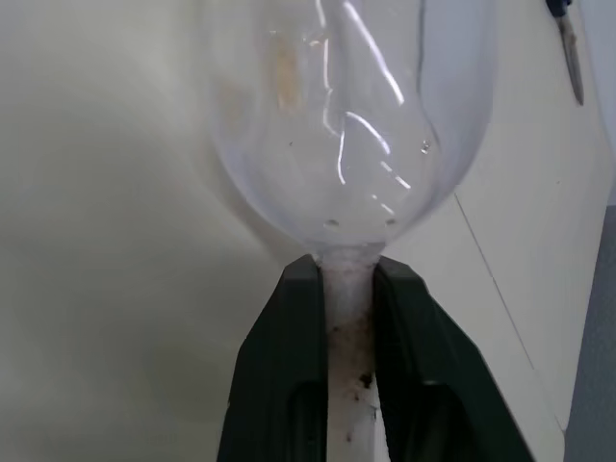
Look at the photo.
From this vantage point, how far off is pixel (x=198, y=172), in centimetres?
About 10.1 cm.
Pick the nearer of pixel (x=172, y=65) and pixel (x=305, y=288).
Pixel (x=305, y=288).
What's the distance from my viewpoint to pixel (x=369, y=397), in centimetres?
About 8.0 cm.
More than 10 cm between the camera and pixel (x=362, y=416)? Answer yes or no.
No.
How far apart are pixel (x=368, y=295) and pixel (x=369, y=397) in real space, point to point, in centimetres?
About 2.2 cm.
I want to know how far pixel (x=368, y=295) is from the camera. Answer in centimetres.
About 8.1 cm.
